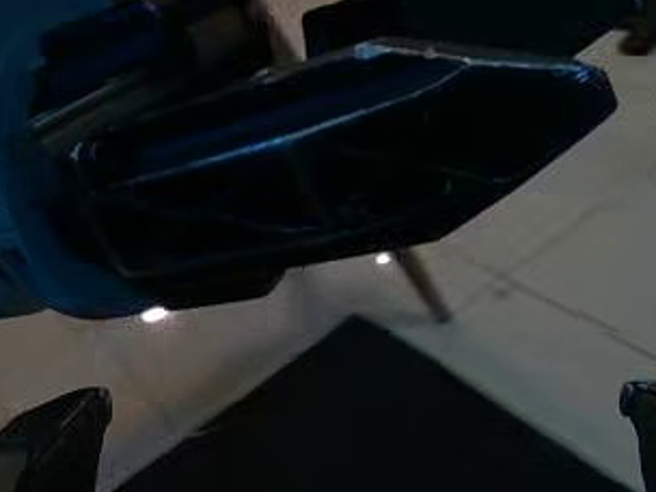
[INFO] depth reading for pixel (195, 3): 149 millimeters
[INFO] pixel (449, 324) depth value: 1041 millimeters
[INFO] deeper of pixel (277, 126) and pixel (35, 262): pixel (35, 262)
[INFO] range pixel (50, 152) to pixel (277, 126): 48 millimeters
